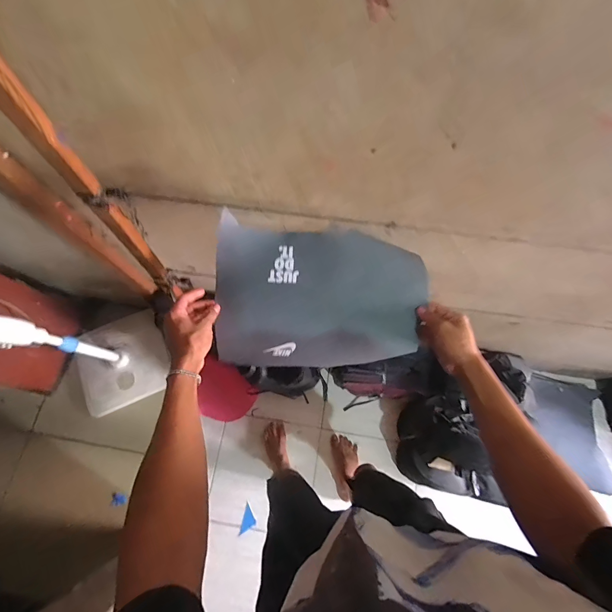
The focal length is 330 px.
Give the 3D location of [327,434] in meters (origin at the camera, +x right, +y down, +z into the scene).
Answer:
(0.082, 0.496, 1.276)

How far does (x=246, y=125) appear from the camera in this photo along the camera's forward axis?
47.4 cm

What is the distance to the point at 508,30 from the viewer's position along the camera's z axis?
311 mm

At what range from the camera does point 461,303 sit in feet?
2.767

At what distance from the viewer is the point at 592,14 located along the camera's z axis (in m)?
0.294

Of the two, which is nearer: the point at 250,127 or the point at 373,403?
the point at 250,127

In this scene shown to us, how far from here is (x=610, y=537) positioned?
0.334 metres

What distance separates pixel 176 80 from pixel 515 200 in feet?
1.656

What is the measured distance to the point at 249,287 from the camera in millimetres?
617

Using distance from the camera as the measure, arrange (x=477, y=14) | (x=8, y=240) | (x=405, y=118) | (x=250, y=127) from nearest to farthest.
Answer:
(x=477, y=14) → (x=405, y=118) → (x=250, y=127) → (x=8, y=240)

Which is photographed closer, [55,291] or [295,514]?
[295,514]

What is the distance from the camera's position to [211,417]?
1.271 m

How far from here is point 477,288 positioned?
30.74 inches

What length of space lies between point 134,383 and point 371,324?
110.0 cm

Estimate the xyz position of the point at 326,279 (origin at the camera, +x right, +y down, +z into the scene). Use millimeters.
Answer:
(39, -48, 614)

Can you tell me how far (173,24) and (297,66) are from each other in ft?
0.455

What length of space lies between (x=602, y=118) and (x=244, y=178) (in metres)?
0.474

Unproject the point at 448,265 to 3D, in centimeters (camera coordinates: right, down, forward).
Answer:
(30.6, -8.7, 71.1)

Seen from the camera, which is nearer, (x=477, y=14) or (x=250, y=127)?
(x=477, y=14)

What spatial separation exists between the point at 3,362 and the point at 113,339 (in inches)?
16.17

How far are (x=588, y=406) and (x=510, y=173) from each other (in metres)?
1.240

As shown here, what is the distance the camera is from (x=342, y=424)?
1297 millimetres

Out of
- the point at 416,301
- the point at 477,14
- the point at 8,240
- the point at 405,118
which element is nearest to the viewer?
the point at 477,14
